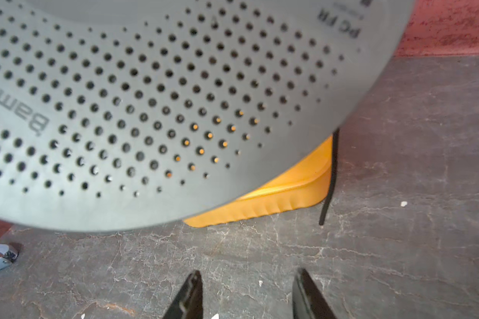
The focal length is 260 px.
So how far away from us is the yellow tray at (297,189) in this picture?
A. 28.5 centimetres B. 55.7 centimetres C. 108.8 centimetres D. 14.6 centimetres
A
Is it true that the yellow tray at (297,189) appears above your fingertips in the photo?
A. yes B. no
A
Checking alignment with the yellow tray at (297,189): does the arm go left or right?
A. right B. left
A
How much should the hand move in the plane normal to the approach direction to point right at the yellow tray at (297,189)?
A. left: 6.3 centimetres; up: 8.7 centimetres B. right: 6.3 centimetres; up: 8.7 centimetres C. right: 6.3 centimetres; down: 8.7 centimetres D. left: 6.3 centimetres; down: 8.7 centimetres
C
